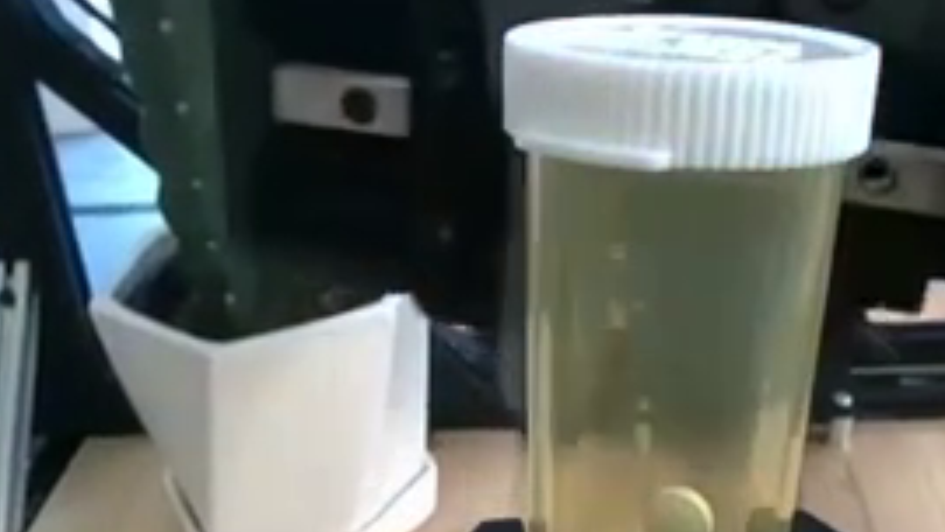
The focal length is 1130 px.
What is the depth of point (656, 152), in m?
0.080
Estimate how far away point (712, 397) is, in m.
0.088
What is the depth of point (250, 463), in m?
0.478
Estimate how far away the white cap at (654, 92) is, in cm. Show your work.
Actual size ≈ 2.7 cm
Opposite edges: (505, 92), (873, 92)
Size in pixels = 873 − 505 = 368 px
Distance = focal length × actual size ÷ size in pixels = 1130 × 2.7 ÷ 368 = 8.3 cm
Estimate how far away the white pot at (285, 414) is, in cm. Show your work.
Actual size ≈ 12.2 cm
Opposite edges: (152, 441), (425, 441)
Size in pixels = 425 − 152 = 273 px
Distance = focal length × actual size ÷ size in pixels = 1130 × 12.2 ÷ 273 = 50.5 cm
